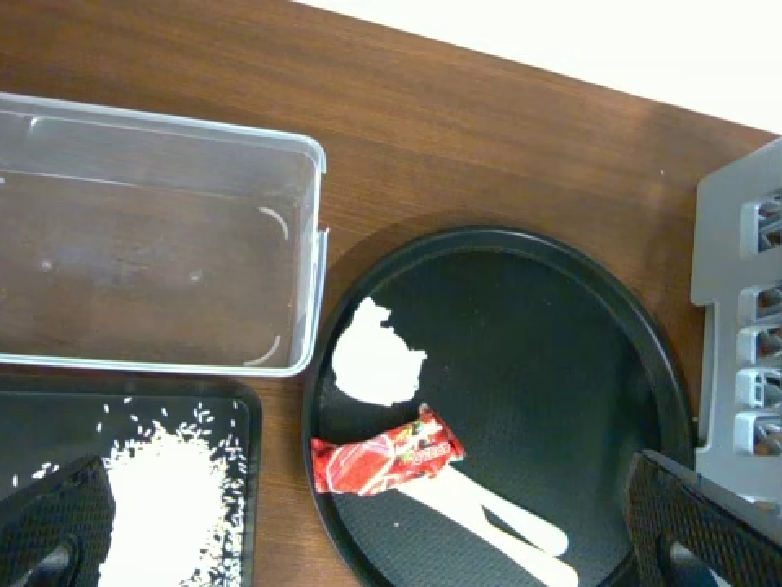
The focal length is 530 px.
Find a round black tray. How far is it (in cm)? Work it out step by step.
Location: (551, 383)
Opposite edges: (330, 320), (691, 460)
Size in the image = sqrt((691 - 330)^2 + (460 - 320)^2) = 387 px
True size ≈ 36.3 cm
Distance from the camera = focal length * true size / size in the image = 530 * 36.3 / 387 = 49.7 cm
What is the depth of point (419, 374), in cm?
47.6
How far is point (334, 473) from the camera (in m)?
0.42
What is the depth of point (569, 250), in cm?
52.6
